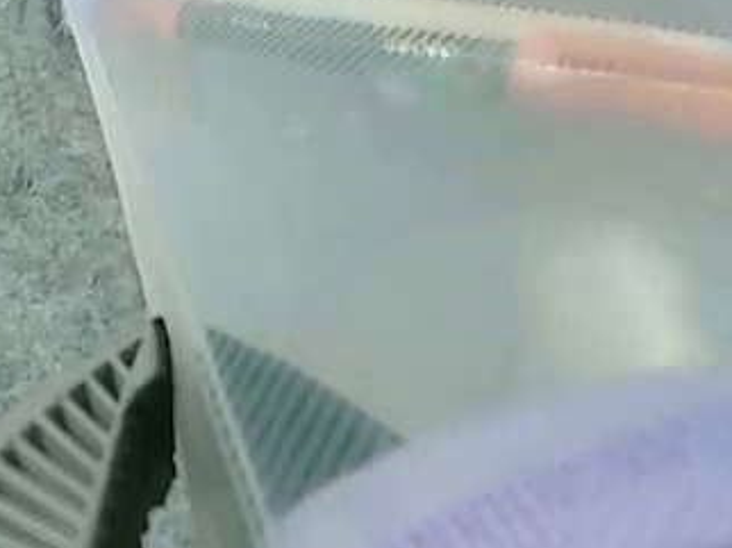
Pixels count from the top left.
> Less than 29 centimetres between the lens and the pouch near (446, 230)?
Yep.
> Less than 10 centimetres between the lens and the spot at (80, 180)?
Nope.
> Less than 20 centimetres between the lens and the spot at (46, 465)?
Yep.
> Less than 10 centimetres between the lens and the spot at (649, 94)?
Nope.
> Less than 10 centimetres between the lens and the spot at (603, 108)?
Nope.
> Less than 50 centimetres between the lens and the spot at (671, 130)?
Yep.
